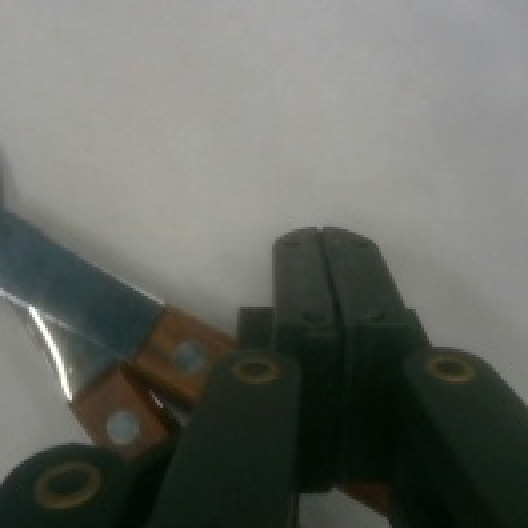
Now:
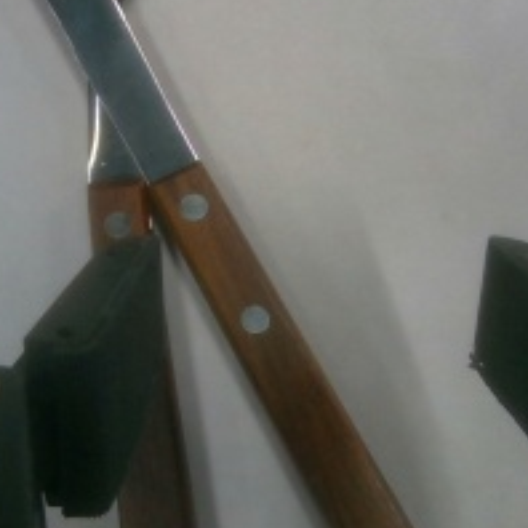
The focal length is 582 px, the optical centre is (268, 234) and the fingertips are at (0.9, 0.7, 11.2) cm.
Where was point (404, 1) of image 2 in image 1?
[307, 117]
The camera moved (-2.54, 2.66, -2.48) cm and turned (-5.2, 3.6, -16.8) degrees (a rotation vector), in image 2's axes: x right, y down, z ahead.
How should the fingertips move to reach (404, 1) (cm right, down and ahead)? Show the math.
Match in image 1: (307, 117)
Lens distortion: small
With the camera's turn undone = (307, 117) rotated by (5.2, -3.6, 16.8) degrees = (312, 74)
Shift in x = 312 - 404 = -92 px
Pixels from centre = 312 - 268 = 44 px
Depth = (focal length * move right - pixels from centre * move ahead) / shift = (582 * (-2.54) - 44 * (-2.48)) / (-92) = (-1478.28 - (-109.12)) / (-92) = -1369.16 / (-92) = 14.9 cm
Right of the camera = (x - centre x) * depth / focal length = (404 - 268) * 14.9 / 582 = 3.5 cm
Down from the camera = (y - centre y) * depth / focal length = (1 - 234) * 14.9 / 582 = -6.0 cm
From the fingertips = (right, down, depth) - fingertips = (3.5, -6.0, 14.9) - (0.9, 0.7, 11.2) = (2.6, -6.7, 3.7) cm
Between the fingers? no
